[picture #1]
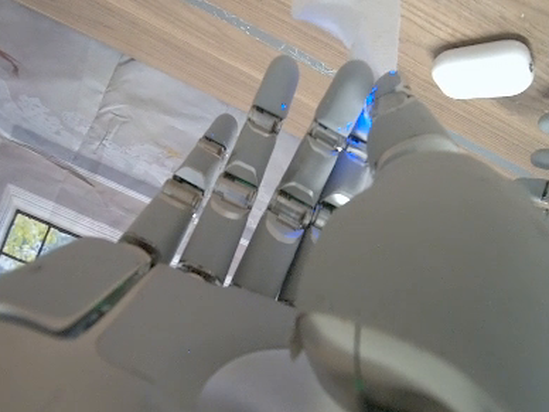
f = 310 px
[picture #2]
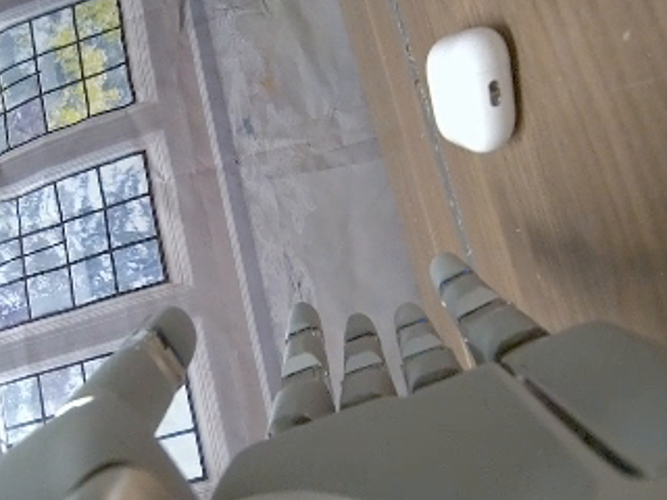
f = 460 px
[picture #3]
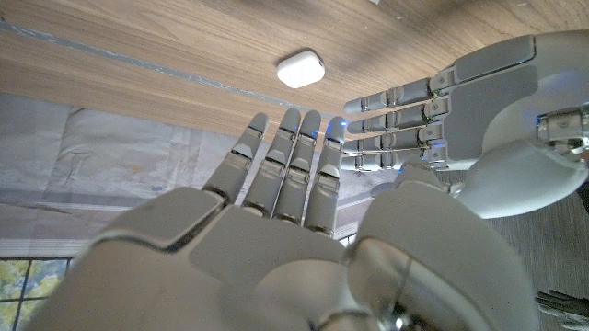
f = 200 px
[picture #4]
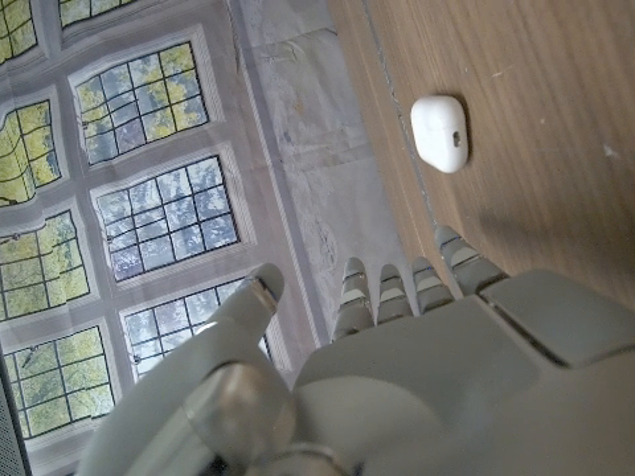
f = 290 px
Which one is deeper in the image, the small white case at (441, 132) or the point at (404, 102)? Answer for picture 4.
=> the point at (404, 102)
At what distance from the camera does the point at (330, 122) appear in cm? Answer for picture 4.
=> 59.4cm
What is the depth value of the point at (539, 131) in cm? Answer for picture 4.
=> 11.8cm
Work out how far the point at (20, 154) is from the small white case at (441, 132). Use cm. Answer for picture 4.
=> 91.1cm
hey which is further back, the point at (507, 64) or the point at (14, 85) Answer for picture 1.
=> the point at (14, 85)
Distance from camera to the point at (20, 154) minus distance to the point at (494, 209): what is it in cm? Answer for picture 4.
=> 55.1cm
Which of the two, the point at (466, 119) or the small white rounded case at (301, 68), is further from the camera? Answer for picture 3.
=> the small white rounded case at (301, 68)
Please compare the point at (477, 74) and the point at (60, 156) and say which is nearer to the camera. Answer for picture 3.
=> the point at (477, 74)
